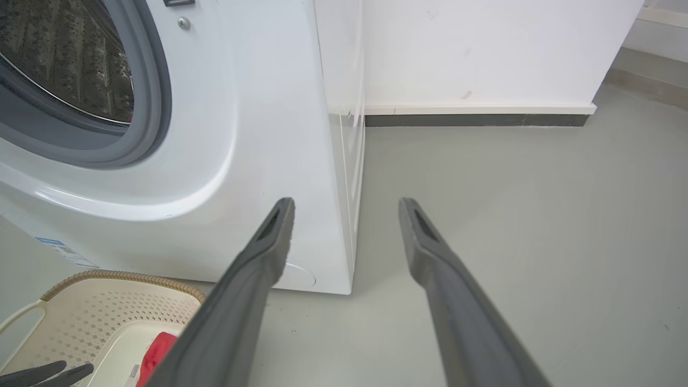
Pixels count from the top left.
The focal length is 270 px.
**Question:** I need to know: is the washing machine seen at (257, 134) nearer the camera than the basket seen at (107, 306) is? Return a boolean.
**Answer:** true

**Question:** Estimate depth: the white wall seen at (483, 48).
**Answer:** Somewhere near 69.1cm.

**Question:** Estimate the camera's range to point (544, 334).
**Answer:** 42.8cm or so.

